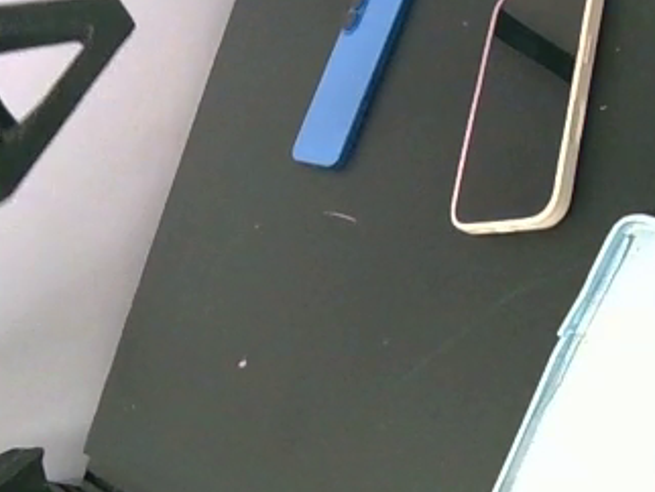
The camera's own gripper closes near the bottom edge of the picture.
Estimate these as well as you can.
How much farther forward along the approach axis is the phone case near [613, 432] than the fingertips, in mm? Roughly 182 mm ahead of the tips.
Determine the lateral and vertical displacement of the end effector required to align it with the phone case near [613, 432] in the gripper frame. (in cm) To line the gripper up with the phone case near [613, 432] in its own frame, it should move 7.4 cm to the right and 15.0 cm down.
